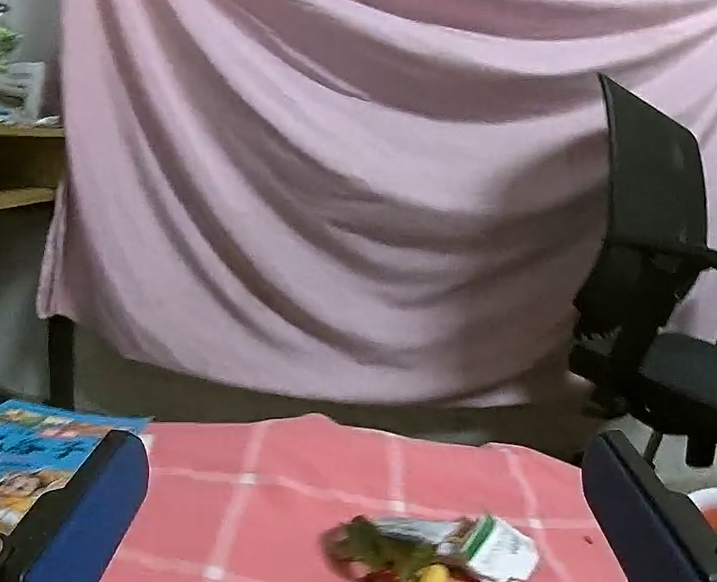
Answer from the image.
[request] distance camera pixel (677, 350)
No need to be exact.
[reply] 88 centimeters
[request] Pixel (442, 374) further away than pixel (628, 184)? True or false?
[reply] True
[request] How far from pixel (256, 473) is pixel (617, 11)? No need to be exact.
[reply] 120 centimeters
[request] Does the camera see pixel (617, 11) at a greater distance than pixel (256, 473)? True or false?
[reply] True
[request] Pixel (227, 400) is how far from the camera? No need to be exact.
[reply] 118 centimeters
